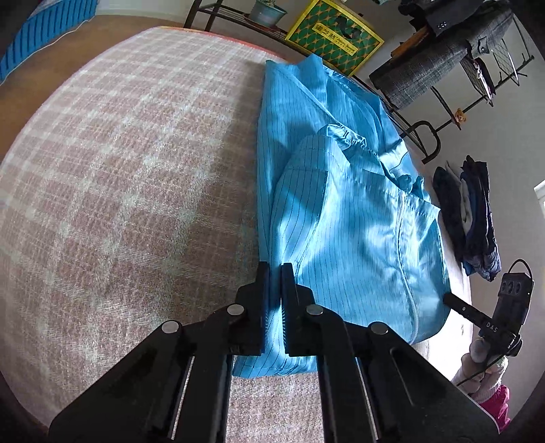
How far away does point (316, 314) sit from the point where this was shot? Approximately 0.075 m.
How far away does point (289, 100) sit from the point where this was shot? Approximately 0.233 m.
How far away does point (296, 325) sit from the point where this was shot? Approximately 0.074 m.
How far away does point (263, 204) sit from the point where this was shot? Approximately 0.155 m.
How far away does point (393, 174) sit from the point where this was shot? Approximately 0.270 m.
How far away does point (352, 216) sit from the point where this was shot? Approximately 0.190 m.
